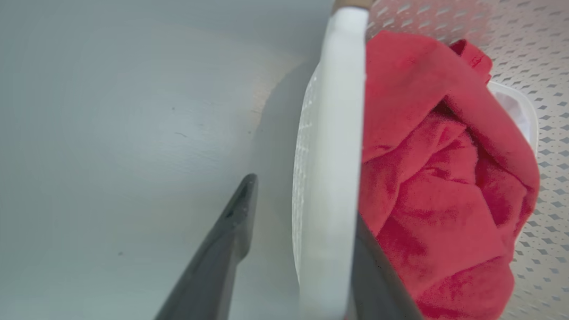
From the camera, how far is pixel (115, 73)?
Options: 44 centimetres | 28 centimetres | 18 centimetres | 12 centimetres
18 centimetres
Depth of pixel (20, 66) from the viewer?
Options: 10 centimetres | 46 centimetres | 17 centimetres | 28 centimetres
17 centimetres
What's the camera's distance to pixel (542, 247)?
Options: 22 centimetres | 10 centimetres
22 centimetres
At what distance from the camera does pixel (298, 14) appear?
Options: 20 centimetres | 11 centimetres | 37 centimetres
20 centimetres
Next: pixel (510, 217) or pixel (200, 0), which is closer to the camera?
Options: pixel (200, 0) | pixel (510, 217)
pixel (510, 217)
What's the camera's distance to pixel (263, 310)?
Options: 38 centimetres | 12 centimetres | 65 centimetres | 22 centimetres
22 centimetres
